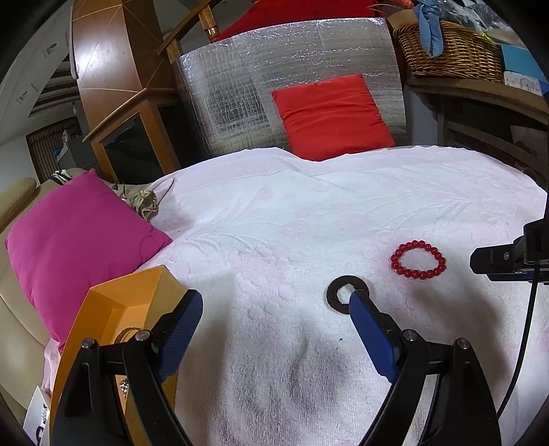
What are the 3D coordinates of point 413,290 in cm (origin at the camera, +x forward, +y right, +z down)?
(17.8, 14.5, 5.6)

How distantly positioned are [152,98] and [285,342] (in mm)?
915

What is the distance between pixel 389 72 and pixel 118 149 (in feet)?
4.160

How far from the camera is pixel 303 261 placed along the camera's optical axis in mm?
261

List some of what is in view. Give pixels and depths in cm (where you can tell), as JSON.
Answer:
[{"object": "dark ring-shaped bangle", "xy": [347, 295]}, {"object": "white towel", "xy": [308, 212], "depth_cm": 35.2}, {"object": "magenta cushion", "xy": [75, 237]}]

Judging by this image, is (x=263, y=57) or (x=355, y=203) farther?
(x=263, y=57)

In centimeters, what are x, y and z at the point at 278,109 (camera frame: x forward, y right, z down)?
(77.2, 1.8, -52.8)

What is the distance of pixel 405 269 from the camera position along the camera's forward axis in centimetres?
19.4

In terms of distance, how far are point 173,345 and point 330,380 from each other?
5.33 inches

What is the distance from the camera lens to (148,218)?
522 mm

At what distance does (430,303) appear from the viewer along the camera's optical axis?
6.23 inches

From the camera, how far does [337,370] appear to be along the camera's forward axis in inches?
5.81

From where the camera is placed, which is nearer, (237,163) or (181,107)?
(237,163)

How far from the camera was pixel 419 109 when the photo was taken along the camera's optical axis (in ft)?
2.412

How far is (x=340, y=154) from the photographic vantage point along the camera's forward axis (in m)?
0.655

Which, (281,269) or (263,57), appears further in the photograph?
(263,57)

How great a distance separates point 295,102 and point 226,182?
0.493m

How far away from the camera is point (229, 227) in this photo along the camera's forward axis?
40.4cm
